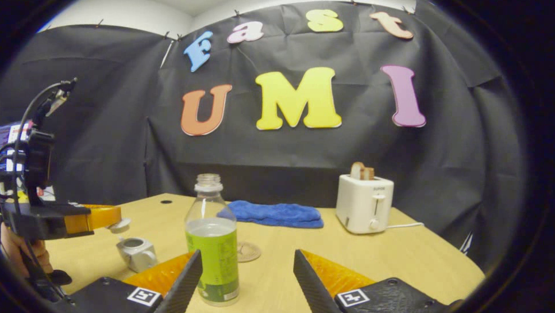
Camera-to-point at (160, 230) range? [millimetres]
Approx. 427 millimeters.
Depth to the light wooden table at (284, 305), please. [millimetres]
Approx. 177 millimeters.
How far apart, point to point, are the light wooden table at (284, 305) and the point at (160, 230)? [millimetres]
Approx. 442 millimeters.
